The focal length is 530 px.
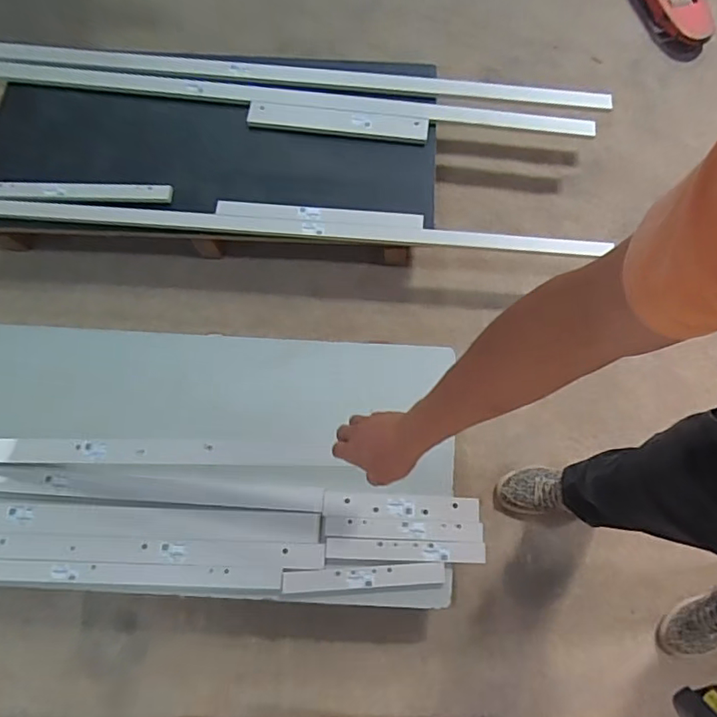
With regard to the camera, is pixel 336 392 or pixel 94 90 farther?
pixel 94 90

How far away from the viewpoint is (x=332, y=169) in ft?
4.656

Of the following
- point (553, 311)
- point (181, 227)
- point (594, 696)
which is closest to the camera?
point (553, 311)

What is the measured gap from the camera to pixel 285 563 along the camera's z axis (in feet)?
3.825

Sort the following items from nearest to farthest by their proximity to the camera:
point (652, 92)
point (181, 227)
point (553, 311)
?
point (553, 311) < point (181, 227) < point (652, 92)

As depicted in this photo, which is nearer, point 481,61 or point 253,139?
point 253,139

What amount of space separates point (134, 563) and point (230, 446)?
329 millimetres

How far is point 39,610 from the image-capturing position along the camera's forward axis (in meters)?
1.302

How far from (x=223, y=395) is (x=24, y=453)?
428mm

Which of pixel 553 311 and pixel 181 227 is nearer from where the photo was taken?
pixel 553 311

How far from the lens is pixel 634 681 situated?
118.1cm

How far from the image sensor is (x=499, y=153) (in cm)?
156.9

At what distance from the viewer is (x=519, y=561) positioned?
1.262 meters

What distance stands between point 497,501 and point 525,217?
812 millimetres

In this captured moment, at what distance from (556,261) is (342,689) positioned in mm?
1190

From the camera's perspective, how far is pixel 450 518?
1.175 metres

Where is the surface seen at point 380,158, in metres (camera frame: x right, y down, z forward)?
(0.065, -0.545, 1.417)

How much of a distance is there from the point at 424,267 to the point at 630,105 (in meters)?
0.818

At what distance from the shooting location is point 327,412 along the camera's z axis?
4.454ft

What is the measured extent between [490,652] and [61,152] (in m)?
1.693

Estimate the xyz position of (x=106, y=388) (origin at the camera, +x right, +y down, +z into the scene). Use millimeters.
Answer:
(-548, 63, 1230)

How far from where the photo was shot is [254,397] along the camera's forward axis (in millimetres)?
1325

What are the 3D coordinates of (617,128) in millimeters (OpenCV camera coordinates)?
(788, -699, 1519)
